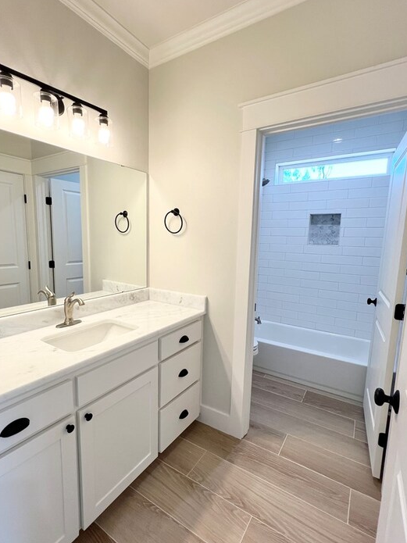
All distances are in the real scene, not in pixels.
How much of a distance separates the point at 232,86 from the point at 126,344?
5.36ft

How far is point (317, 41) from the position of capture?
1490 mm

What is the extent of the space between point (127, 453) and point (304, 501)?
97cm

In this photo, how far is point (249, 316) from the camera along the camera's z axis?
181cm

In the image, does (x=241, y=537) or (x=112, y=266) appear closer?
(x=241, y=537)

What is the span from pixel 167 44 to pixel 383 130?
2.15m

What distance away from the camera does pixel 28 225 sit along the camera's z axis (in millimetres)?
1469

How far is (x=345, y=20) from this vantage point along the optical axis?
142cm

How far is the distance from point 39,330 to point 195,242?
3.59ft

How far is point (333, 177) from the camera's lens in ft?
10.1

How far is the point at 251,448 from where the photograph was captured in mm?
1836

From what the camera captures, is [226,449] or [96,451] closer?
[96,451]

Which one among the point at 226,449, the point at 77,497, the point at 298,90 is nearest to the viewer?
the point at 77,497

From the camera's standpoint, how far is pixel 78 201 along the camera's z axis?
173 cm

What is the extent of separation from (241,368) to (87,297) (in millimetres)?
1125

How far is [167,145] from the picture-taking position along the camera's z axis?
2.02 meters

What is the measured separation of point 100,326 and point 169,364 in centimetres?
48

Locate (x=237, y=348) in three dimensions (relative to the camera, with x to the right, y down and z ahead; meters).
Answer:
(0.22, 0.52, 1.87)

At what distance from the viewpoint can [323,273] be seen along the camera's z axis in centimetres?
317

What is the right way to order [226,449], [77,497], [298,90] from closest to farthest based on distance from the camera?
[77,497]
[298,90]
[226,449]

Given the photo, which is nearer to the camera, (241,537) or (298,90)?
(241,537)

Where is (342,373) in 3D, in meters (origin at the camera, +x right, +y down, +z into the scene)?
(1.19, 0.88, 2.44)

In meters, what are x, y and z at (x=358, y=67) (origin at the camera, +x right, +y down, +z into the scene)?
(0.75, -0.99, 1.41)
